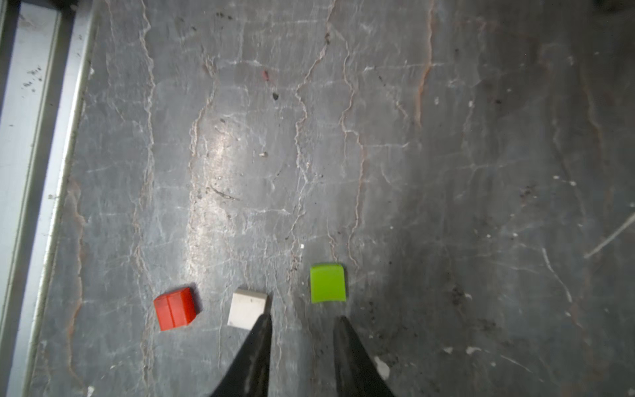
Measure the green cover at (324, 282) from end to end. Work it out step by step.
Real span ≈ 2.0 cm
Edges: (309, 283), (346, 281)
Span in the image = √((346 − 309)² + (283 − 281)²) = 37 px
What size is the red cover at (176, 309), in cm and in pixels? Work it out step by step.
Real span ≈ 1.8 cm
Edges: (172, 291), (181, 326)
Span in the image = √((181 − 172)² + (326 − 291)²) = 36 px
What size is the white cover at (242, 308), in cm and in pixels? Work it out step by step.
Real span ≈ 1.7 cm
Edges: (230, 306), (263, 313)
Span in the image = √((263 − 230)² + (313 − 306)²) = 34 px
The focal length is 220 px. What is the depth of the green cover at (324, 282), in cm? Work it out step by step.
Depth = focal length × real span ÷ span in the image = 220 × 2.0 ÷ 37 = 11.9 cm
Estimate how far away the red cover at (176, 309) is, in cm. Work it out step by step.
Depth = focal length × real span ÷ span in the image = 220 × 1.8 ÷ 36 = 11.0 cm
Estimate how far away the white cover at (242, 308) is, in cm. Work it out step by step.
Depth = focal length × real span ÷ span in the image = 220 × 1.7 ÷ 34 = 11.0 cm
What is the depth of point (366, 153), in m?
0.123
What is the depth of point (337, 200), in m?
0.124
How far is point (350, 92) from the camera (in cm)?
12.2
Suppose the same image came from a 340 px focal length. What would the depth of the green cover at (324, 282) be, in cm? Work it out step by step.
Depth = focal length × real span ÷ span in the image = 340 × 2.0 ÷ 37 = 18.4 cm
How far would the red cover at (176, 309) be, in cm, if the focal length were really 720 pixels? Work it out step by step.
Depth = focal length × real span ÷ span in the image = 720 × 1.8 ÷ 36 = 36.0 cm
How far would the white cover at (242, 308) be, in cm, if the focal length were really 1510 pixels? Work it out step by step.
Depth = focal length × real span ÷ span in the image = 1510 × 1.7 ÷ 34 = 75.5 cm
